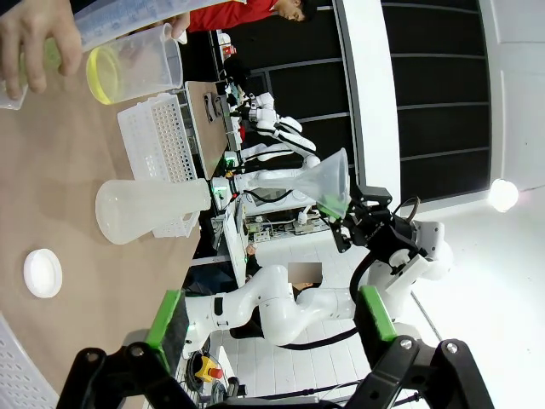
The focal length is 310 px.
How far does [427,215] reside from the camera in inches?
183.76

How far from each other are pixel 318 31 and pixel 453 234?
360.1cm

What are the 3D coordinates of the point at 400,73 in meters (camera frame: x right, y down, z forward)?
(1.896, -2.008, 3.944)

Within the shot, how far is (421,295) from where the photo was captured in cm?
318.6

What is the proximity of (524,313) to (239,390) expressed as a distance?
3.18 metres

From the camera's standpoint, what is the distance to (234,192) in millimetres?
2054

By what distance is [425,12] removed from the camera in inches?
137.16

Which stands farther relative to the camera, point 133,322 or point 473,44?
point 473,44

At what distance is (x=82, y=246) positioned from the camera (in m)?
0.35

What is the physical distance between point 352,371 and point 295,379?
1.777 feet

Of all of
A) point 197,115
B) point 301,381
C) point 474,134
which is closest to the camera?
point 197,115

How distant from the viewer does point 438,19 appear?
3507 mm

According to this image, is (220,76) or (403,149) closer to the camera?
(220,76)

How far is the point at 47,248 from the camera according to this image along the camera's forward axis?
28.0cm

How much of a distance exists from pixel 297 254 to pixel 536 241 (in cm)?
375.1

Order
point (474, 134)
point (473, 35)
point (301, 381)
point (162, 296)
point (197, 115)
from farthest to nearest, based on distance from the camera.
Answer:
point (474, 134), point (473, 35), point (301, 381), point (197, 115), point (162, 296)

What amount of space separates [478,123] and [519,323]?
334.0 centimetres

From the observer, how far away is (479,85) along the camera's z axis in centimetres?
390.1

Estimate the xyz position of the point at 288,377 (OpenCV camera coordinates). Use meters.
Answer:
(0.159, 1.608, 2.656)

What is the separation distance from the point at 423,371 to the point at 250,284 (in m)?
0.88

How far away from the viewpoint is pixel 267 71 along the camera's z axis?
421.9 cm

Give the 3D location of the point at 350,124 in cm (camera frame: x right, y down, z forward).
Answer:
(122.7, -133.3, 456.6)

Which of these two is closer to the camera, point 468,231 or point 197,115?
point 197,115
